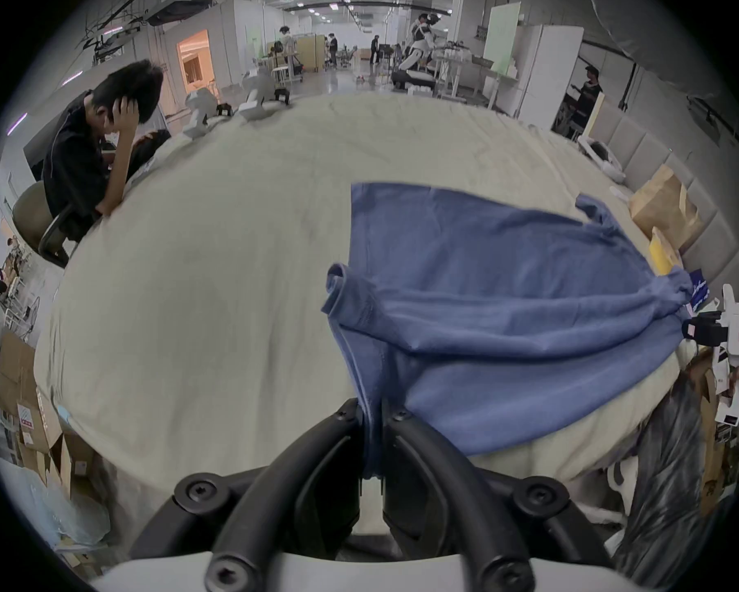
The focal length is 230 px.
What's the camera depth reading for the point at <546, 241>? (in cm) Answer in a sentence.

The scene depth at the point at <546, 241> is 24.6 cm.

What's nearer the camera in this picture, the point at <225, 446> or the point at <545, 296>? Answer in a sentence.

Between the point at <225, 446> and the point at <545, 296>, the one that comes first in depth is the point at <225, 446>.

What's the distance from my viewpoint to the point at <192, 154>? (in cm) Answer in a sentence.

Measured from the camera, the point at <192, 154> is 39.4 cm away.

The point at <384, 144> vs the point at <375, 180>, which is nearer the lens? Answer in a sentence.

In this photo, of the point at <384, 144> and the point at <375, 180>, the one closer to the camera is the point at <375, 180>.

